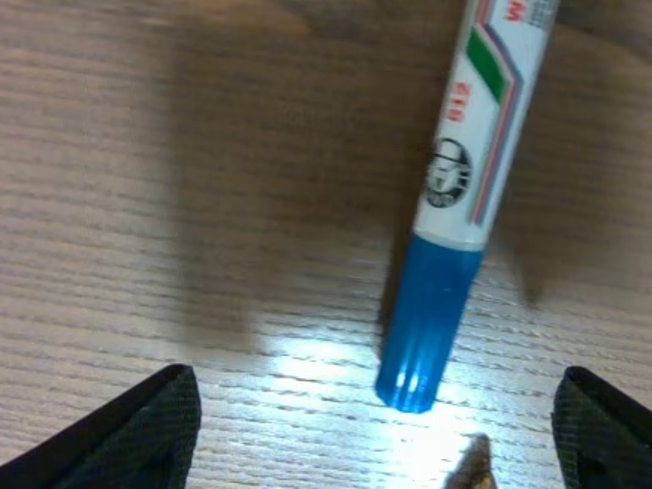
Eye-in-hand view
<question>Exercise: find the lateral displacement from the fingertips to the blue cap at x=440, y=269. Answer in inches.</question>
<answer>0.6 in right</answer>
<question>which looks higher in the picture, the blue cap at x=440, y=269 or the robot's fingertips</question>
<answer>the blue cap at x=440, y=269</answer>
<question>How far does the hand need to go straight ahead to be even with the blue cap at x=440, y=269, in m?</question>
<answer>0.010 m</answer>
